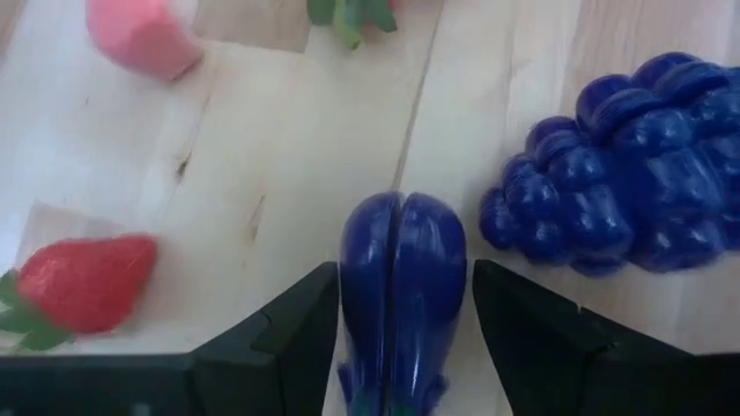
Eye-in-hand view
In image terms, which way, left or right, should the gripper shift to go from the purple toy eggplant located at (401, 264) over to the strawberry located at (71, 295)? Answer: Left
After spinning the image a full circle, would the strawberry located at (71, 295) lie right or left of centre? Answer: Left
